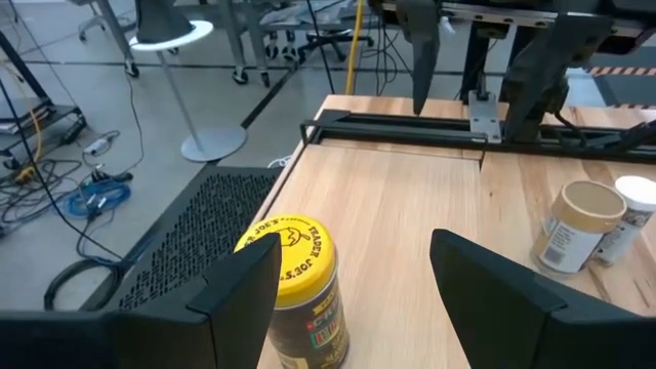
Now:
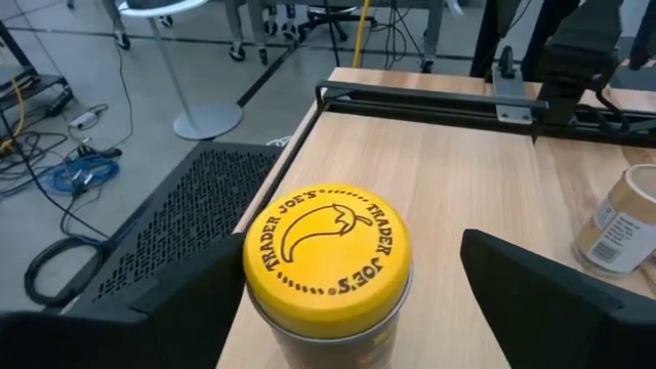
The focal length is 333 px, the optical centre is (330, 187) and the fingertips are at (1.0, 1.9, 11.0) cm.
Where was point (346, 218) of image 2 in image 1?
[295, 236]
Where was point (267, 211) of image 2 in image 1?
[248, 232]
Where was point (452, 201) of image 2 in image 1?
[409, 218]
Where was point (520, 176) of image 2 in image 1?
[465, 195]
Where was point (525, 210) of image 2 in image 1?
[465, 223]
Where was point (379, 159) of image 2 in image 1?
[352, 184]
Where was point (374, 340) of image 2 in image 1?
[314, 310]
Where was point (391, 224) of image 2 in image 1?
[321, 239]
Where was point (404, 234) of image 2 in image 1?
[329, 244]
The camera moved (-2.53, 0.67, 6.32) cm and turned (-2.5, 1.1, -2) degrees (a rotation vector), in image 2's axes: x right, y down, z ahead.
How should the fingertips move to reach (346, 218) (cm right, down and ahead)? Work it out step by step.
In image 1: (295, 236)
Lens distortion: small
With the camera's turn undone = (295, 236) rotated by (2.5, -1.1, 2) degrees = (287, 220)
Parallax in x = 287 - 346 = -59 px
Pixels from centre = 287 - 330 = -43 px
Depth = (focal length × move right - pixels from centre × move ahead) / parallax = (333 × (-2.53) - (-43) × 6.32) / (-59) = (-842.49 - (-271.76)) / (-59) = -570.73 / (-59) = 9.7 cm
Right of the camera = (x - centre x) × depth / focal length = (346 - 330) × 9.7 / 333 = 0.5 cm
Down from the camera = (y - centre y) × depth / focal length = (218 - 187) × 9.7 / 333 = 0.9 cm
From the fingertips = (right, down, depth) - fingertips = (0.5, 0.9, 9.7) - (1.0, 1.9, 11.0) = (-0.5, -1.0, -1.3) cm
Between the fingers? maybe
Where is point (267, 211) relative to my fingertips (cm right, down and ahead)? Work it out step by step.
In image 1: (248, 232)
Lens distortion: small
With the camera's turn undone = (248, 232) rotated by (2.5, -1.1, 2) degrees = (240, 214)
Parallax in x = 240 - 267 = -27 px
Pixels from centre = 240 - 330 = -90 px
Depth = (focal length × move right - pixels from centre × move ahead) / parallax = (333 × (-2.53) - (-90) × 6.32) / (-27) = (-842.49 - (-568.8)) / (-27) = -273.69 / (-27) = 10.1 cm
Right of the camera = (x - centre x) × depth / focal length = (267 - 330) × 10.1 / 333 = -1.9 cm
Down from the camera = (y - centre y) × depth / focal length = (211 - 187) × 10.1 / 333 = 0.7 cm
From the fingertips = (right, down, depth) - fingertips = (-1.9, 0.7, 10.1) - (1.0, 1.9, 11.0) = (-2.9, -1.2, -0.9) cm
Between the fingers? maybe
